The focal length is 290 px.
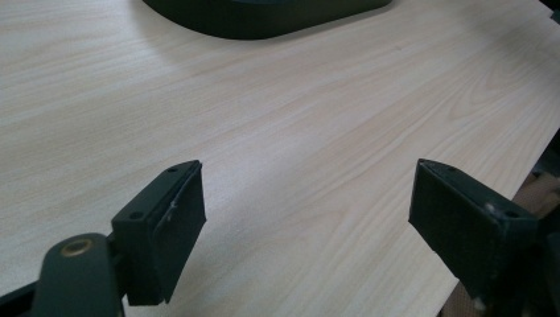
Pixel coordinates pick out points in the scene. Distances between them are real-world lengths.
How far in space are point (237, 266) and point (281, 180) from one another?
5.2 cm

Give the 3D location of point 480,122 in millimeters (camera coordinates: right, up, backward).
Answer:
(171, 31, -244)

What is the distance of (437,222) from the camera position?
85 millimetres

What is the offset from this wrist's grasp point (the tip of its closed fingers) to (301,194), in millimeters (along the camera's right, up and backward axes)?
(2, -13, -47)

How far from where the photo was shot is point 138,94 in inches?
6.38

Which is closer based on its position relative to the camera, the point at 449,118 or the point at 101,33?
the point at 101,33

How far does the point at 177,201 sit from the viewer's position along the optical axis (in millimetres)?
78

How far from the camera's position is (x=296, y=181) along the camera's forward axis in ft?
0.538

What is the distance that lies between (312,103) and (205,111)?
0.238 feet

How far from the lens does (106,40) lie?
0.174 m

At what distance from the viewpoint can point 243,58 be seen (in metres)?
0.200

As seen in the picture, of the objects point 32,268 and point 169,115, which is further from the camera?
point 169,115

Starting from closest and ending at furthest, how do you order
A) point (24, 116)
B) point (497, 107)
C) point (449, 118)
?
point (24, 116) → point (449, 118) → point (497, 107)

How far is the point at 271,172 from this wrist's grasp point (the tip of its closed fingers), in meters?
0.051

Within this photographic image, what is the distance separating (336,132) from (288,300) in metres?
0.107

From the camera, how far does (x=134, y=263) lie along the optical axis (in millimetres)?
66

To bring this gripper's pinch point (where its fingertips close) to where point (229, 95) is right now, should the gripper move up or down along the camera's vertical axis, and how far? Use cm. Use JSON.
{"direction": "up", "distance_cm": 4.7}

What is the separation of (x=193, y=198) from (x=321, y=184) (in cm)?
9.3

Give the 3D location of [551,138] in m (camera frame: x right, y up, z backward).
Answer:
(0.250, 0.019, -0.263)

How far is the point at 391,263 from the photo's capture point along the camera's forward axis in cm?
15.6

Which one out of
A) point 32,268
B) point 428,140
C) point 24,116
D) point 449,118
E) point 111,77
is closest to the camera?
point 32,268

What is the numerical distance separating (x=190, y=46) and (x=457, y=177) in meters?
0.174

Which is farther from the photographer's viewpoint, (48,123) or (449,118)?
(449,118)

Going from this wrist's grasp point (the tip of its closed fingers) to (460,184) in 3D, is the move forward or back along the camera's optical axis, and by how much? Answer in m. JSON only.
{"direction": "back", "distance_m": 0.034}

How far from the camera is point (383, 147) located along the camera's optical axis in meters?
0.197

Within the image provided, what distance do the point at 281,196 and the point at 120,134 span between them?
3.55 inches

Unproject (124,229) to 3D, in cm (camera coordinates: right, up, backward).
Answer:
(-3.5, -1.6, -6.4)
